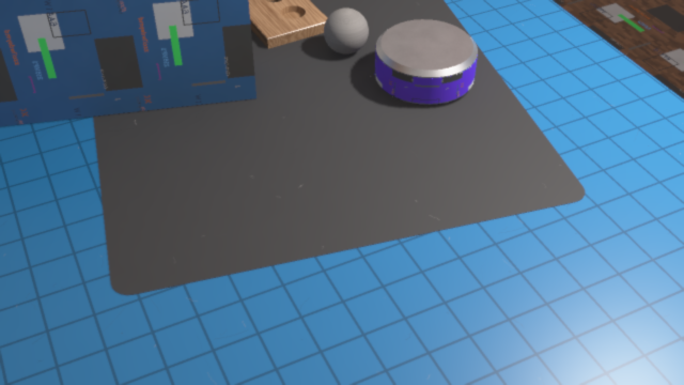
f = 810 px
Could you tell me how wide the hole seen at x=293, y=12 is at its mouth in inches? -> 0.9 in
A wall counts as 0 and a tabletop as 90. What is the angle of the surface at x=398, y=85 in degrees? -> 0°
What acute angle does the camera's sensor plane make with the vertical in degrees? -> 43°
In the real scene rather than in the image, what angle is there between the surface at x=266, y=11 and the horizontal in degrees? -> 0°
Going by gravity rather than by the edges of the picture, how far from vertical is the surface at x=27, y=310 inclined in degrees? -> 90°
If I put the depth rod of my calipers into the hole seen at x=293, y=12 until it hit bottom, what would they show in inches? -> 0.3 in
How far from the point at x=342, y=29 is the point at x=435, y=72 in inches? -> 3.9 in
